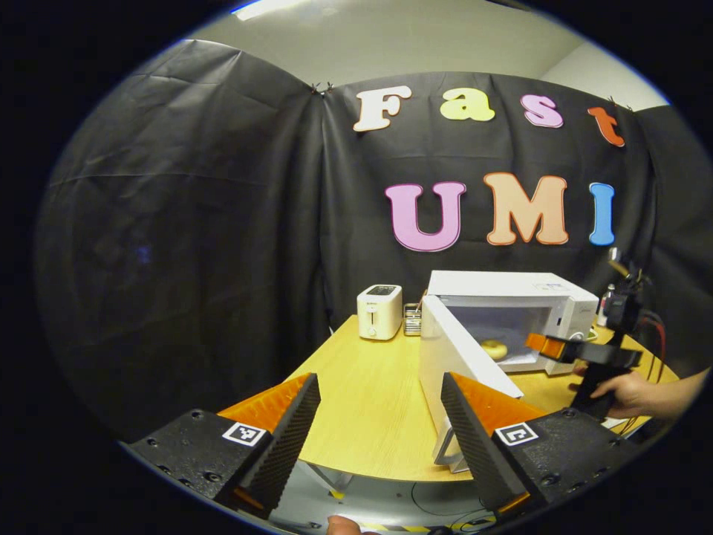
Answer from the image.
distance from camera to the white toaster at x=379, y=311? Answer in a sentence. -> The white toaster at x=379, y=311 sits 74.5 cm from the camera.
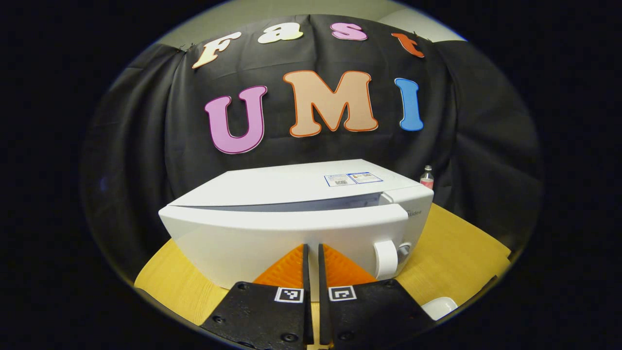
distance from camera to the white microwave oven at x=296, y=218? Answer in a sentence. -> The white microwave oven at x=296, y=218 sits 14.9 cm from the camera.
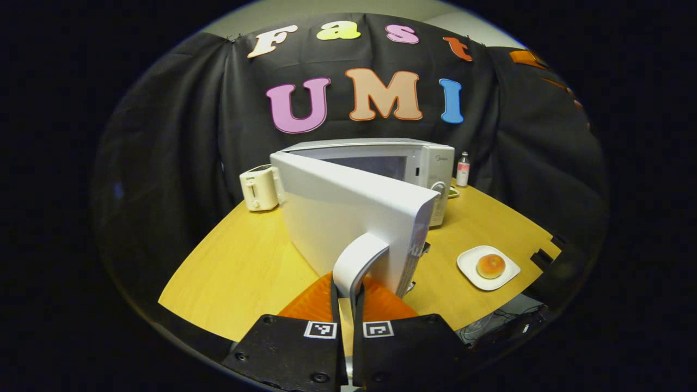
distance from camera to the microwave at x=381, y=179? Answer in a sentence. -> The microwave at x=381, y=179 sits 12.6 cm from the camera.
